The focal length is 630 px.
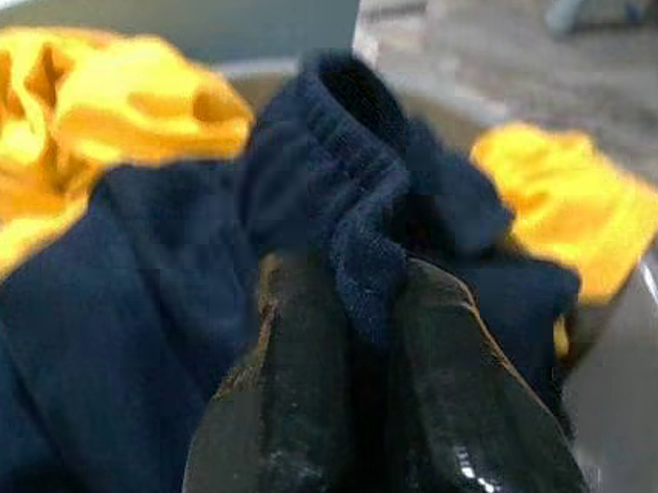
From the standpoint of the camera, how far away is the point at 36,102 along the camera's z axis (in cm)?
25.7

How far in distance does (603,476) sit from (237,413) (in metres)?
0.27

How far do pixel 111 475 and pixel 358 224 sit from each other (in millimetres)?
86

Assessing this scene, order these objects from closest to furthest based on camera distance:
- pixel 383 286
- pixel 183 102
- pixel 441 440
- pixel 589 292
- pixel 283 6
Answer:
pixel 441 440 → pixel 383 286 → pixel 183 102 → pixel 589 292 → pixel 283 6

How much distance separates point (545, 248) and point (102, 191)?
0.795 feet

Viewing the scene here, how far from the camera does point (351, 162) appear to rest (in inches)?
4.54

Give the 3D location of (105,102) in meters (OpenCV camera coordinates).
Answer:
(-0.084, -0.054, 0.232)

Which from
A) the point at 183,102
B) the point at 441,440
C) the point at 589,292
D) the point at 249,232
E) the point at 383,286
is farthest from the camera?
the point at 589,292

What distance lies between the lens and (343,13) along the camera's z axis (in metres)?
0.45

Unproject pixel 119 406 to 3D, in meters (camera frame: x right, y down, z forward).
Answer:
(-0.046, 0.036, 0.137)

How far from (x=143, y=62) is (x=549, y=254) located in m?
0.22

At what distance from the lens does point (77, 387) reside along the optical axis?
0.454ft

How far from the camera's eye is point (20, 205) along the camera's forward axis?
0.25 meters

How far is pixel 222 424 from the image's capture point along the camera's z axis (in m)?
0.06

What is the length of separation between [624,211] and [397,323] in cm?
29.0

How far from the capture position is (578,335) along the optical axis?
0.34 m

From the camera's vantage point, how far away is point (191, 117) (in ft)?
0.77

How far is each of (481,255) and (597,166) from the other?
0.568 ft

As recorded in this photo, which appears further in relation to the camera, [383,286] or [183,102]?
[183,102]

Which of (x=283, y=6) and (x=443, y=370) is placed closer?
(x=443, y=370)

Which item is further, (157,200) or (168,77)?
(168,77)

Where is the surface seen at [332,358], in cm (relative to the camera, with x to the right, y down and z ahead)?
(0.0, 1.2, 6.8)

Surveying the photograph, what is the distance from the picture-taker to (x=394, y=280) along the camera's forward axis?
0.08 metres
